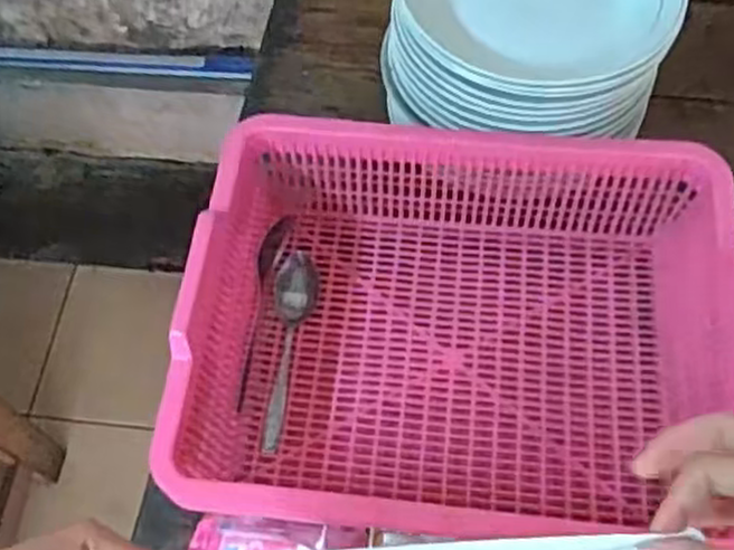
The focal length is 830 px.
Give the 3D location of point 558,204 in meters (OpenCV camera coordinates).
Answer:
(0.166, -0.062, 0.723)

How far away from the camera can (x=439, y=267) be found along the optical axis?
719 millimetres

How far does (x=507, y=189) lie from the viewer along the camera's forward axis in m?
0.726

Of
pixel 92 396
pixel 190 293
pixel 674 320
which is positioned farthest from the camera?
pixel 92 396

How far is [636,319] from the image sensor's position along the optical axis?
2.267 ft

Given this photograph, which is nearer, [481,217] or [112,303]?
[481,217]

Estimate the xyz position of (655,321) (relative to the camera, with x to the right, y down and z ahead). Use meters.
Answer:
(0.235, 0.038, 0.688)

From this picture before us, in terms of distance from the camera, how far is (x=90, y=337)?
1.520 m

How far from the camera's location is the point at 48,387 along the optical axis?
1.497 metres

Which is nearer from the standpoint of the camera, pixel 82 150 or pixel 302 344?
pixel 302 344

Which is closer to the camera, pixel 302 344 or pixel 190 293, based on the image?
pixel 190 293

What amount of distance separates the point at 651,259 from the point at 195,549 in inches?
17.18

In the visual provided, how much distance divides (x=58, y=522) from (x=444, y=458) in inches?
36.17

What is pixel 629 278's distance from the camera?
0.708 m

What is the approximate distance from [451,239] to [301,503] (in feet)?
0.887

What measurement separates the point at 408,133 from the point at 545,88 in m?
0.119

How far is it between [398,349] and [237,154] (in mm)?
204

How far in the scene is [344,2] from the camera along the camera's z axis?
2.878 ft

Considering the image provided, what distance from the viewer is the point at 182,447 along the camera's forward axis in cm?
56.7

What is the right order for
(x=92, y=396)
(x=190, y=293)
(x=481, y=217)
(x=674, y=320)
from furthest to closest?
(x=92, y=396), (x=481, y=217), (x=674, y=320), (x=190, y=293)

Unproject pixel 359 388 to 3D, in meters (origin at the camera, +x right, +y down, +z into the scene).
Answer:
(-0.006, 0.090, 0.670)

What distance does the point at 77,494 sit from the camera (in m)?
1.357

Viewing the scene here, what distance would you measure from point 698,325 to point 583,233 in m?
0.142
